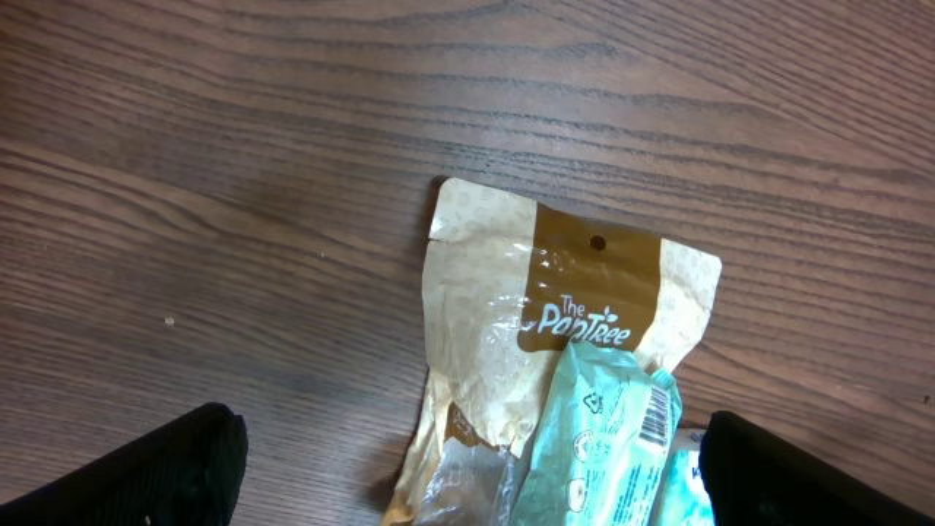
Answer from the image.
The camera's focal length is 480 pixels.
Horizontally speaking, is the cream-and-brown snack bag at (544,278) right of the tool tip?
Yes.
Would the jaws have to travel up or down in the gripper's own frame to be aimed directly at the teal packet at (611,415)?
In the gripper frame, the vertical direction toward the teal packet at (611,415) is down.
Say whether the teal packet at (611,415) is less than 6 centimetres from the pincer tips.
No.
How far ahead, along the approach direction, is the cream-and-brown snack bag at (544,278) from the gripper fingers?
About 10.7 centimetres, forward only.
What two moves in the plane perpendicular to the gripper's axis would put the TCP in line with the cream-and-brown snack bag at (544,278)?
Go 3.2 centimetres to the right and 2.1 centimetres down.
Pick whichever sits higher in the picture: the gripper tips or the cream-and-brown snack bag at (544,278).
In the picture, the cream-and-brown snack bag at (544,278) appears higher than the gripper tips.
